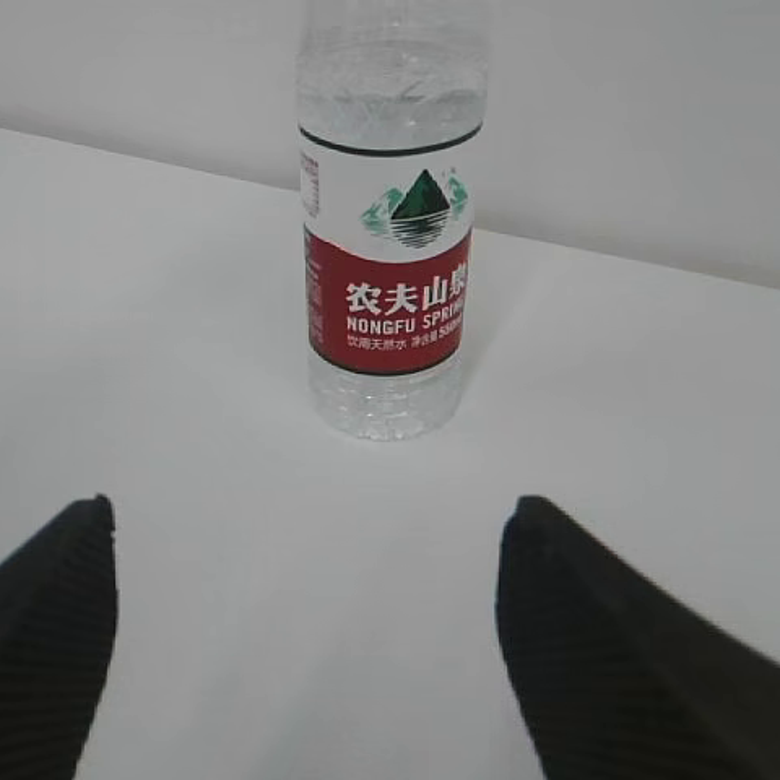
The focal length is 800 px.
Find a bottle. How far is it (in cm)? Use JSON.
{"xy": [390, 69], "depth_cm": 24.6}
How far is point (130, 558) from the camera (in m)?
0.281
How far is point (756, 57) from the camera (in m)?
0.372
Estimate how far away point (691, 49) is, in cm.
38.4
